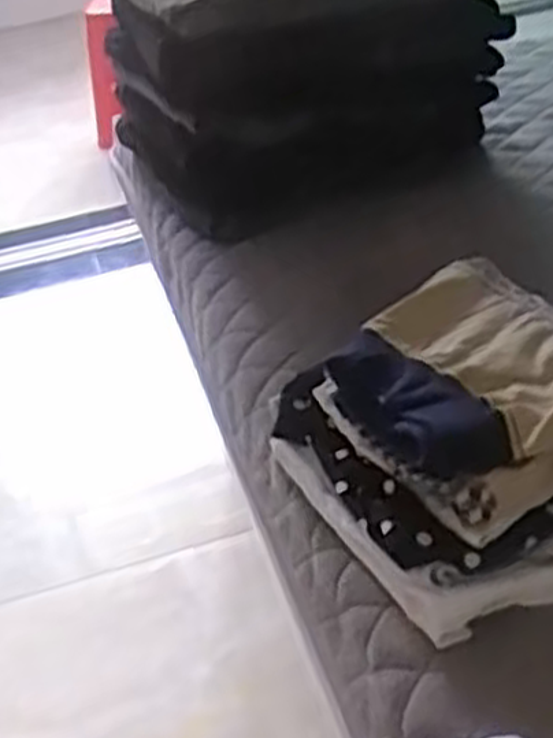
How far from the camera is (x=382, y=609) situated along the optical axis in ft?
1.989

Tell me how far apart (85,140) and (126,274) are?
832 mm

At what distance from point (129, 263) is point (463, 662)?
161.9 centimetres

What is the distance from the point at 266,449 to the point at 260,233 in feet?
1.033

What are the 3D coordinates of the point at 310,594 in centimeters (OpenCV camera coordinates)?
(2.2, 14.8, 67.3)

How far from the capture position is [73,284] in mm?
2062

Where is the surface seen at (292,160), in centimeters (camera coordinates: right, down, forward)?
(1.5, -19.9, 98.3)

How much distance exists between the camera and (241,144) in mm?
980

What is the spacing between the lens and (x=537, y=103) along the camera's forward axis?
1.197 metres

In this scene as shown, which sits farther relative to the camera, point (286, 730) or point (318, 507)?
point (286, 730)

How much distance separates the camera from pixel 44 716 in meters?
1.191

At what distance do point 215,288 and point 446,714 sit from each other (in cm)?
46.9

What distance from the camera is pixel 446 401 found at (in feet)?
1.998

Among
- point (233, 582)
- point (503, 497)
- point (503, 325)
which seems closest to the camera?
point (503, 497)

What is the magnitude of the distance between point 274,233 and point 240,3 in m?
0.219

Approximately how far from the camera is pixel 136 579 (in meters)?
1.348

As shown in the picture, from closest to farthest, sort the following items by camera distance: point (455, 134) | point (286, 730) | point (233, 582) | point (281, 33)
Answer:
point (281, 33) < point (455, 134) < point (286, 730) < point (233, 582)

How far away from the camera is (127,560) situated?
1376mm

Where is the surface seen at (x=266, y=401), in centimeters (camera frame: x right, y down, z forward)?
(-0.8, 2.5, 79.1)

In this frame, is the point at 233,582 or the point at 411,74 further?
the point at 233,582

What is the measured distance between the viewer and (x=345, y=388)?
666 millimetres

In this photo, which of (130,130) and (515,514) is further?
(130,130)

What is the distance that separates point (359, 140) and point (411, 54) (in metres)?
0.093
